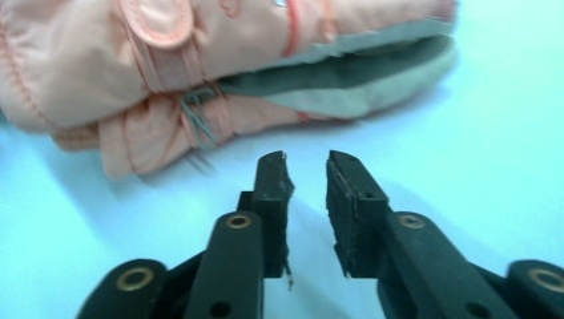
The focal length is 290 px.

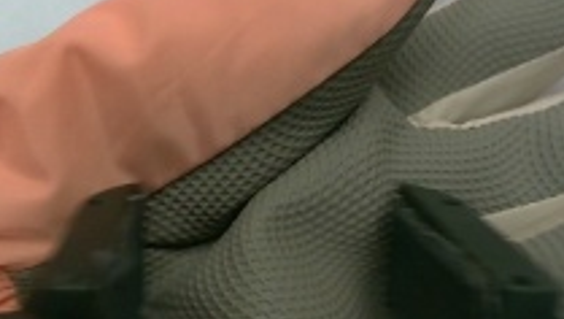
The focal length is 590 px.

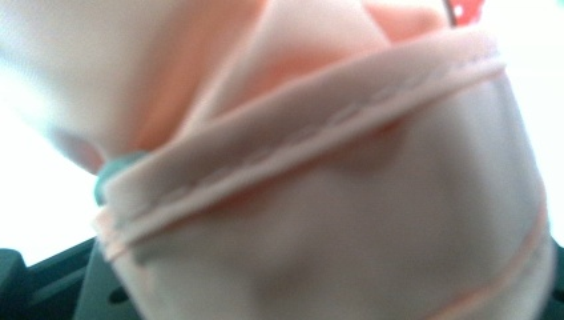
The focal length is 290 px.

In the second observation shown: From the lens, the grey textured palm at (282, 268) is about 10 centimeters away.
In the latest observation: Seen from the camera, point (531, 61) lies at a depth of 17 centimeters.
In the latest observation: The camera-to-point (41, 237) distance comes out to 13 centimeters.
